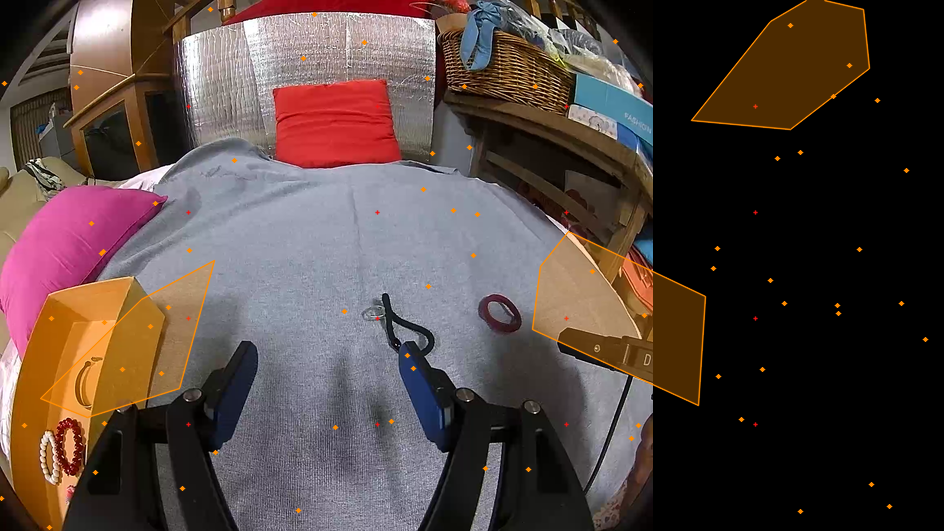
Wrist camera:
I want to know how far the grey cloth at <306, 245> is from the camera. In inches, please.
~12.6 inches.

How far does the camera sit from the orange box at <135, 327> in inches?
~6.7 inches.

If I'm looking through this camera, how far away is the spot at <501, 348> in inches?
~7.3 inches.

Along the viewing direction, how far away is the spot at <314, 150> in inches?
~26.8 inches.

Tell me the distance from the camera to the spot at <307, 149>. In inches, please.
~26.9 inches.

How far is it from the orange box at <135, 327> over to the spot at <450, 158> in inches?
~46.7 inches.

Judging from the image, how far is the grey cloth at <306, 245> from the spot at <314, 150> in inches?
~19.7 inches.

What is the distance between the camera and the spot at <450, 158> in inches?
~36.0 inches.

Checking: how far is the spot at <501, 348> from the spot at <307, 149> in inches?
~28.0 inches.

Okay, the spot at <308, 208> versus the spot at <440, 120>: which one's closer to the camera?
The spot at <308, 208>.

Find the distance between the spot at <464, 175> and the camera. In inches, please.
~37.6 inches.

